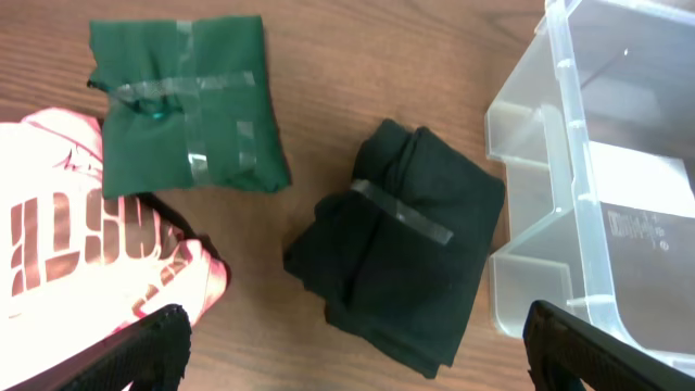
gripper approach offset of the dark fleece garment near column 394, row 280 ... 12.3 cm
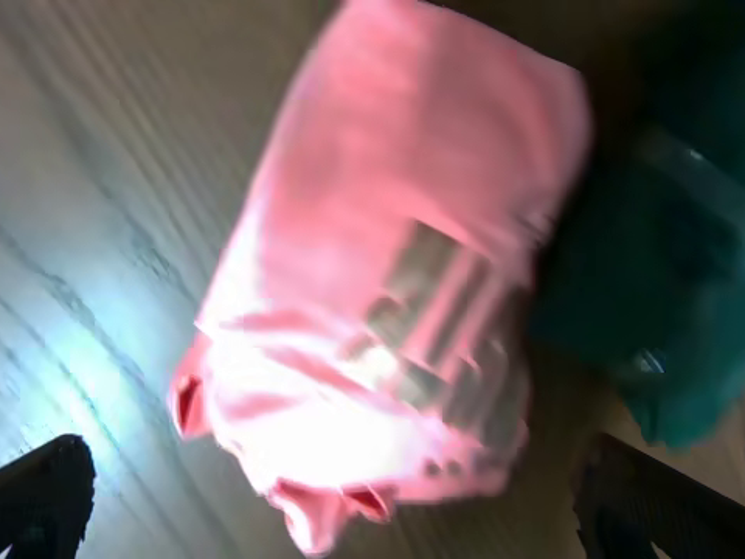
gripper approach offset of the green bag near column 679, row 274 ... 11.1 cm
